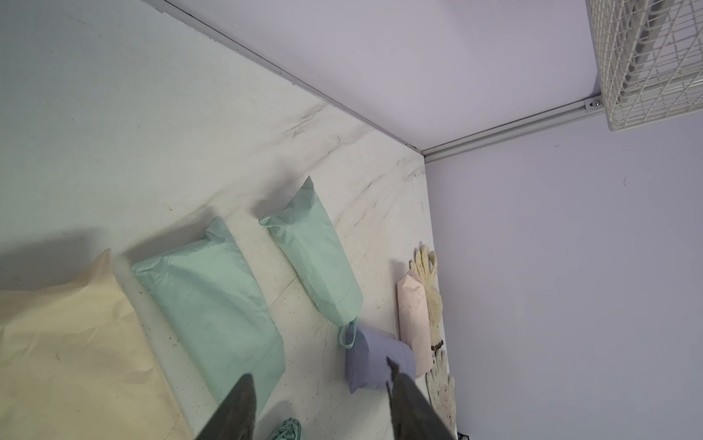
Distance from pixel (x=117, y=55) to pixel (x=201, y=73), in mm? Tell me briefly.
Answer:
73 mm or so.
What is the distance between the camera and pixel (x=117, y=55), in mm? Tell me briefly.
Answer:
That's 228 mm.
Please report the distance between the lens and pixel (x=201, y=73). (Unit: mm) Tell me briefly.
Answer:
It's 288 mm away.
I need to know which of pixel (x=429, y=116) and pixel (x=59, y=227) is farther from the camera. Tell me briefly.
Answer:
Pixel (x=429, y=116) is farther.
